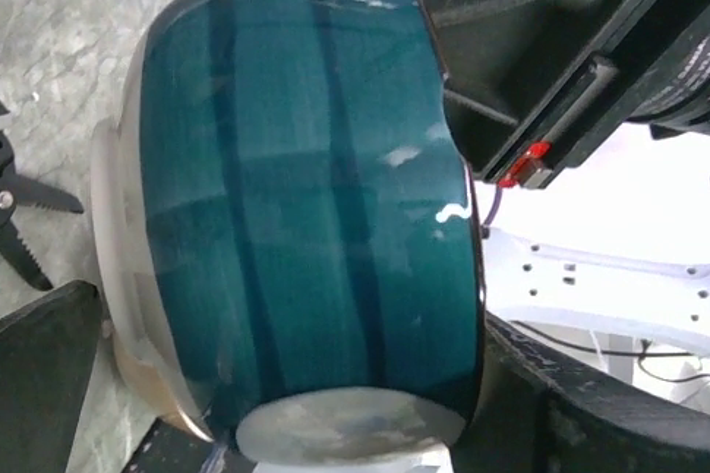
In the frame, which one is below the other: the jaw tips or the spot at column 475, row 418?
The spot at column 475, row 418 appears below the jaw tips in the frame.
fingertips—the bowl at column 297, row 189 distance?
Distance is 0.059 metres.
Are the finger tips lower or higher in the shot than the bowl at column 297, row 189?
In the shot, the finger tips appear lower than the bowl at column 297, row 189.
